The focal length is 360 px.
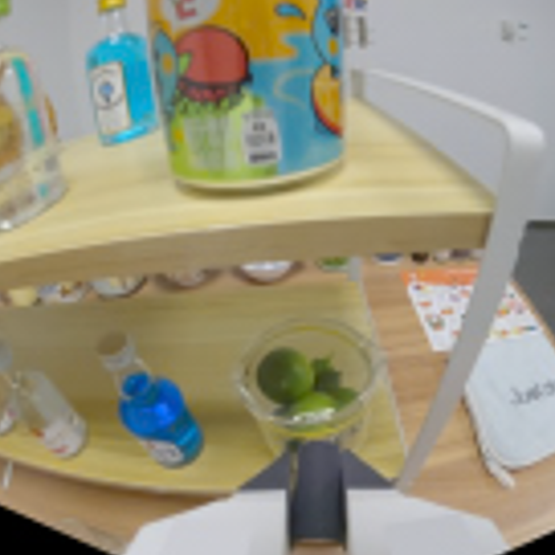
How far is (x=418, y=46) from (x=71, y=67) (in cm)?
192.1

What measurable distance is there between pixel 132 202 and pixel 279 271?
1.598ft

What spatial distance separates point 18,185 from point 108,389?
201mm

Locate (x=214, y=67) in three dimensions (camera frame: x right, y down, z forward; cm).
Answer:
(-1.5, -4.8, 7.1)

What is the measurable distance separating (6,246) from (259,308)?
241 millimetres

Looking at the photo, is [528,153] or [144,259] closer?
[528,153]

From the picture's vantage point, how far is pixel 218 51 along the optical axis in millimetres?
68

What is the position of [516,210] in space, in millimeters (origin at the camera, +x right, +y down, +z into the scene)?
(57, -17, 71)

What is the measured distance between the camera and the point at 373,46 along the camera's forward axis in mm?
1503

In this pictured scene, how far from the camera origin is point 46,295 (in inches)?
22.82

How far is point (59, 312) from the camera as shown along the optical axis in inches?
13.38

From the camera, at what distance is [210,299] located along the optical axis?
33.3 cm

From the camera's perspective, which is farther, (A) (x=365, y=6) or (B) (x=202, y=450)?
(A) (x=365, y=6)

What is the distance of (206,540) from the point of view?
0.210ft

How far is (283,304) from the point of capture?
0.318 m

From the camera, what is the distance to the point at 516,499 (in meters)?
0.258

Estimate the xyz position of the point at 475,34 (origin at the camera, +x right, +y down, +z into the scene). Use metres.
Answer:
(1.057, -1.369, 1.390)

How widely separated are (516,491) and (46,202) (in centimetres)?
45.4

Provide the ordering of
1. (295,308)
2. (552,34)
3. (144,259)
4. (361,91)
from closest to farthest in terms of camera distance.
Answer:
(144,259) → (361,91) → (295,308) → (552,34)

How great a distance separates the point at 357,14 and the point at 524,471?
1.904m

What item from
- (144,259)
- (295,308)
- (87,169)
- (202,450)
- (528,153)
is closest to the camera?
(528,153)

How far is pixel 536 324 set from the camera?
45.8 centimetres

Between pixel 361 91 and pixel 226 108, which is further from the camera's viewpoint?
pixel 361 91
